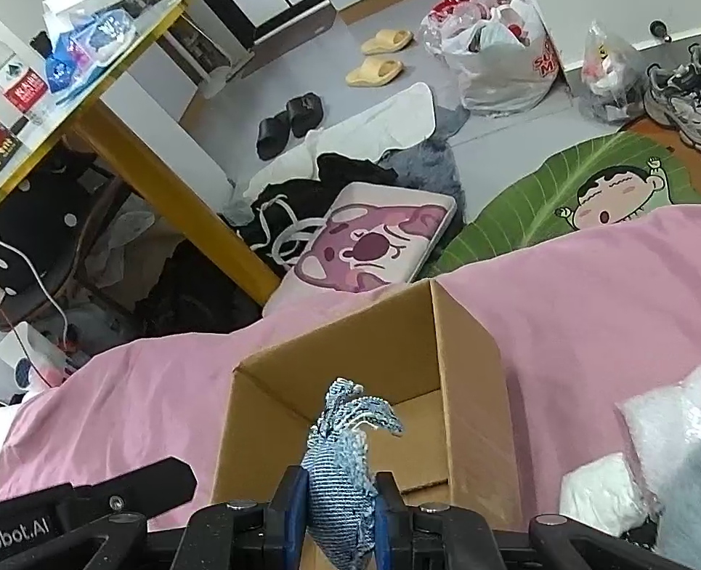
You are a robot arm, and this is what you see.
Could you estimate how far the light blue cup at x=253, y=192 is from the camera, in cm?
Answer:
not in view
